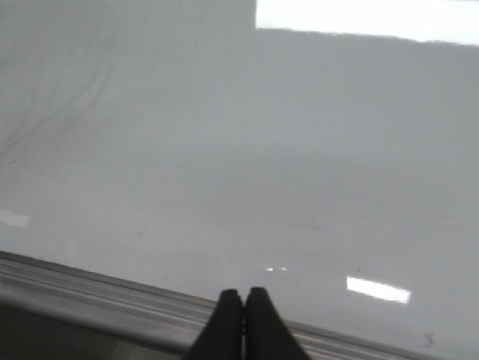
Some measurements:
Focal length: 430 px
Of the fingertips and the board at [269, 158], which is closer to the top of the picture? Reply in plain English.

The board at [269, 158] is closer to the top edge than the fingertips.

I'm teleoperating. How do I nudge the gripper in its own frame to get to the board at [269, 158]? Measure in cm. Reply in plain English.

1.0 centimeters right, 2.7 centimeters up and 6.7 centimeters forward from the fingertips.

